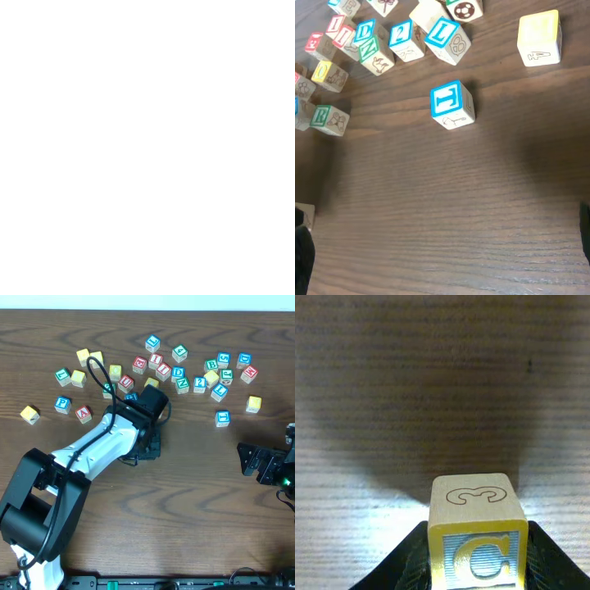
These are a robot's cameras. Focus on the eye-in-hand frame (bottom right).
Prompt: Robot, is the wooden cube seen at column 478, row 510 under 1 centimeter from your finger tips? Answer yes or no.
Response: no

